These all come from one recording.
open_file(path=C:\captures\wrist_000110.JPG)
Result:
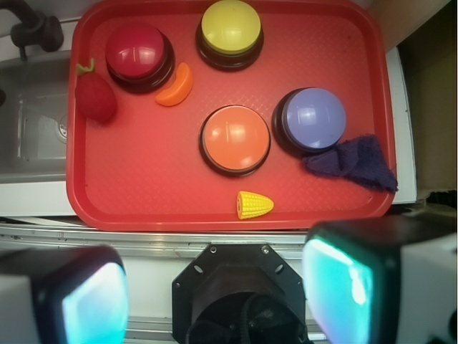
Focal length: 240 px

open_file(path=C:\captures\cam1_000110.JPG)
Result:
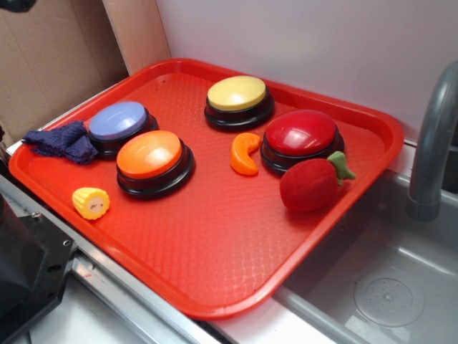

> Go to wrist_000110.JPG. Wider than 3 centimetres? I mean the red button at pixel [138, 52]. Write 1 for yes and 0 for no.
1
